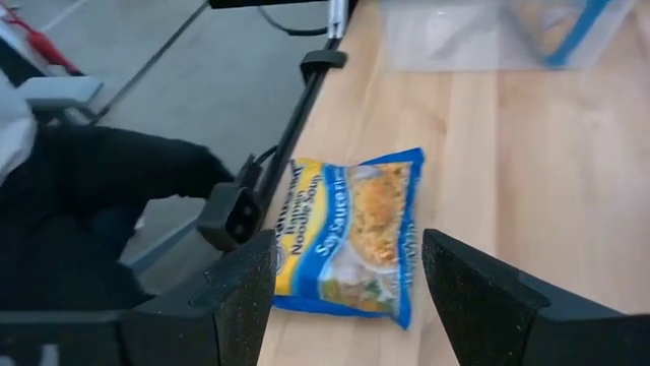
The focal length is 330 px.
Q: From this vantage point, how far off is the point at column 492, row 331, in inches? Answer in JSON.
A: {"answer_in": 2.8}
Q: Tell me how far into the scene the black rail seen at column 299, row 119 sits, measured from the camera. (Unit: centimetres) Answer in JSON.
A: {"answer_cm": 37.5}
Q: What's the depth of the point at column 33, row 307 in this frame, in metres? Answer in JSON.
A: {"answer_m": 0.416}
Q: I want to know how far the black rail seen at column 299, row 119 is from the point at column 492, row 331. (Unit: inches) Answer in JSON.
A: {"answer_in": 12.9}
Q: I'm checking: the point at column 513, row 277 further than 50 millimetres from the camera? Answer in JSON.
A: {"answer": true}
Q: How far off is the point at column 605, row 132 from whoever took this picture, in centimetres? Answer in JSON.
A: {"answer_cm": 28.6}
